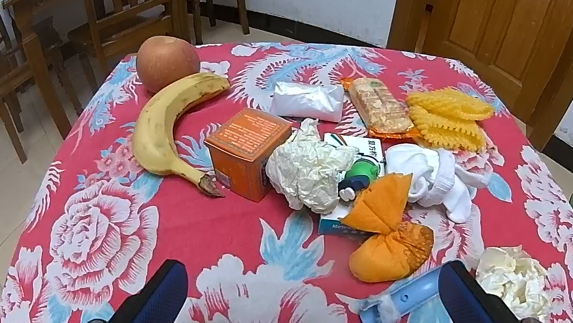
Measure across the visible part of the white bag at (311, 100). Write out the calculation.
Actual size ≈ 6.8 cm
Edges: (272, 96), (343, 104)
Apparent size = √((343 − 272)² + (104 − 96)²) = 71 px
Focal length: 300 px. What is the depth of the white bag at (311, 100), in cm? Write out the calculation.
Distance from the camera = focal length × actual size ÷ apparent size = 300 × 6.8 ÷ 71 = 28.7 cm
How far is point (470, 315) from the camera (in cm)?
8.0
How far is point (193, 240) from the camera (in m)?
0.195
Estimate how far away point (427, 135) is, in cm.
27.6
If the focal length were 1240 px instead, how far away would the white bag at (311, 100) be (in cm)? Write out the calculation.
Distance from the camera = focal length × actual size ÷ apparent size = 1240 × 6.8 ÷ 71 = 118.8 cm
